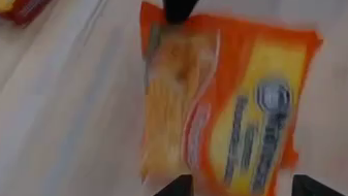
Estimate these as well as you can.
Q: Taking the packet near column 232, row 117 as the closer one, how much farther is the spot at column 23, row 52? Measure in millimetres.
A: 186
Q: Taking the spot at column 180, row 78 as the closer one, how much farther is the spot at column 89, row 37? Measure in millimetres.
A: 180
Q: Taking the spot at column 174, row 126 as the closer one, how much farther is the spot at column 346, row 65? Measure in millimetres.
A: 125
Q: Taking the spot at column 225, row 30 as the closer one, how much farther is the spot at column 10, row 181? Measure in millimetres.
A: 92
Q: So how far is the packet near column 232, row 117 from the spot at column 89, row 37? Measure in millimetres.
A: 244
